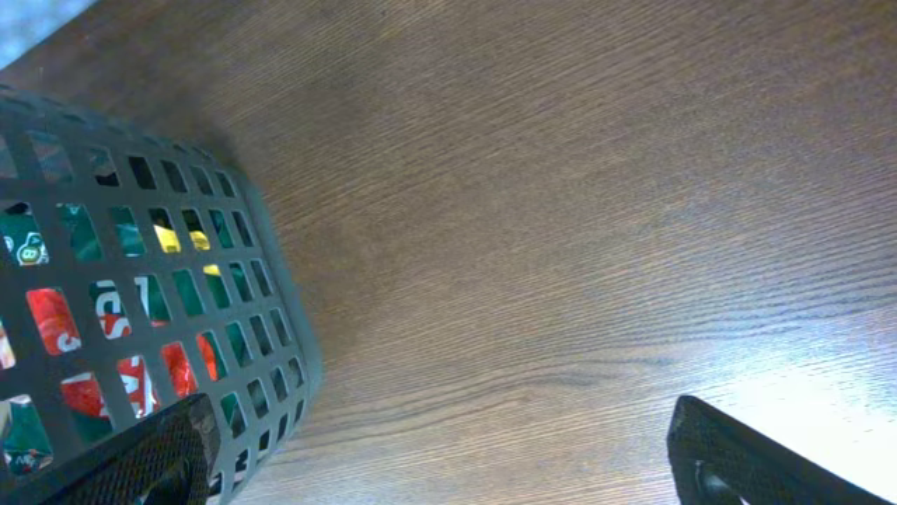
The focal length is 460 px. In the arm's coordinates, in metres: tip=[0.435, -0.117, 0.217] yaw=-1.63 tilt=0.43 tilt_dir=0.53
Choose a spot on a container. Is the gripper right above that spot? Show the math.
Container: pixel (140, 253)
Spot straight below the gripper: (527, 277)
Error right in the image: about -0.179 m
Error up in the image: about 0.023 m
Image right, in the arm's axes = (cos(yaw), sin(yaw)) = (cos(-1.63), sin(-1.63)) = (-0.059, -0.998)
Image up, in the arm's axes = (-sin(yaw), cos(yaw)) = (0.998, -0.059)
Move = error right * image right + error up * image up = -0.179 * (-0.059, -0.998) + 0.023 * (0.998, -0.059) = (0.034, 0.177) m
Goal = tip + move = (0.435, -0.117) + (0.034, 0.177) = (0.469, 0.060) m
Length of the move = sqrt(0.034^2 + 0.177^2) = 0.180 m
Lined up (within 0.02 m)? 0.180 >= 0.02, so no
